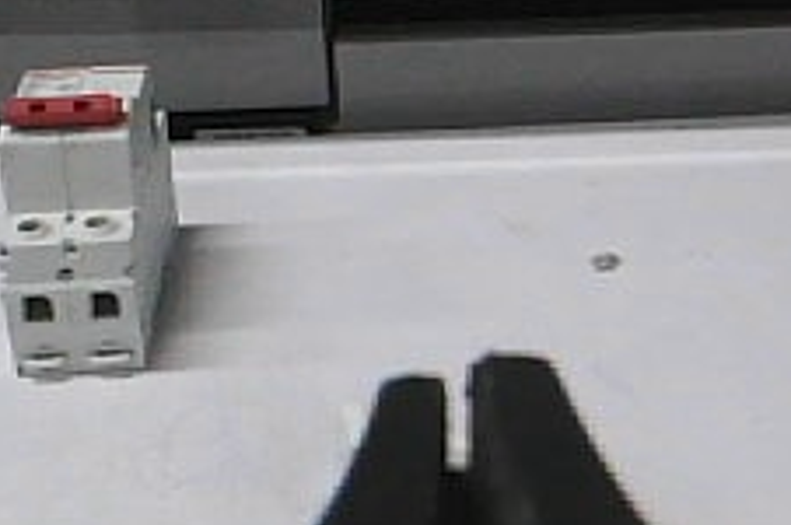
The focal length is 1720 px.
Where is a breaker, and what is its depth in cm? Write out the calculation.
Position in the image: (89, 236)
Endpoints: (85, 68), (85, 372)
Span in pixels = 372 - 68 = 304 px
Physical span: about 8.3 cm
Depth = focal length * physical span / span in pixels = 1720 * 8.3 / 304 = 47.0 cm
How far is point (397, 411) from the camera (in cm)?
10.3
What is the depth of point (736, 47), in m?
0.590
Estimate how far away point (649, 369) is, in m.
0.465
